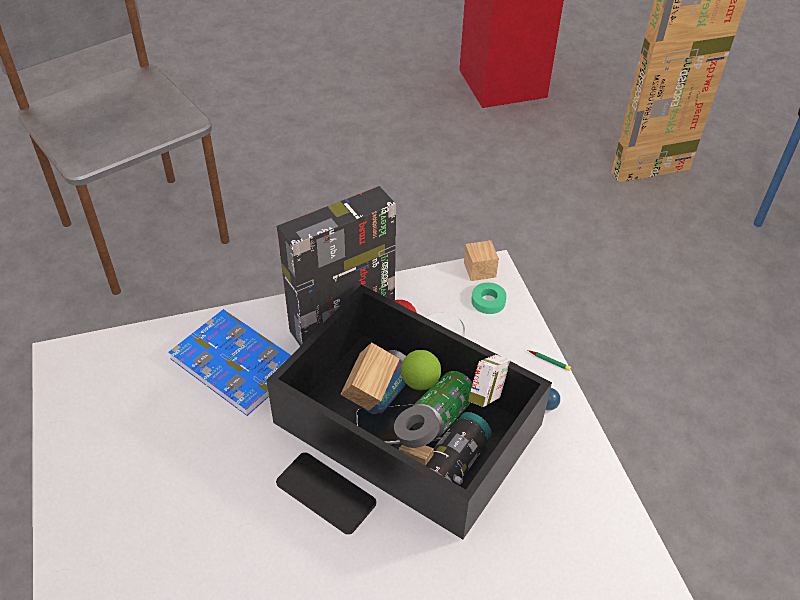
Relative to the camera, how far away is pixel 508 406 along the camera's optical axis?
1.48 meters

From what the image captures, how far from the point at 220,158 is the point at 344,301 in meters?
1.71

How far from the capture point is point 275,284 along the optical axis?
8.771ft

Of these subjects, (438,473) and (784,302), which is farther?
(784,302)

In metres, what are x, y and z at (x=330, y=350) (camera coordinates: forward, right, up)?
(1.506, -0.122, -0.089)

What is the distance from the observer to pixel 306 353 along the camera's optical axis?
1431mm

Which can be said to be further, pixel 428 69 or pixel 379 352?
pixel 428 69

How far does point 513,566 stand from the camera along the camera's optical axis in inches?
51.19

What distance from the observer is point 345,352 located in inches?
61.60

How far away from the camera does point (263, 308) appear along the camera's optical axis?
164.6 centimetres

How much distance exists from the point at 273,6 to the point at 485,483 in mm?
3070

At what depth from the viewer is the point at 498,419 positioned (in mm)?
1477

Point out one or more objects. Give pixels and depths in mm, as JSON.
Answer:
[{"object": "book", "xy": [230, 360], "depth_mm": 1535}]

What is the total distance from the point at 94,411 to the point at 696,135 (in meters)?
2.28

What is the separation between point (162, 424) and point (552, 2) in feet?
7.40

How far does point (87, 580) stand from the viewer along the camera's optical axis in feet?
4.18

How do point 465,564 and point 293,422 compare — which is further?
point 293,422

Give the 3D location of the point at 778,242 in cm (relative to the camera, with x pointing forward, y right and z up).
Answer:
(283.7, 125.0, 19.0)
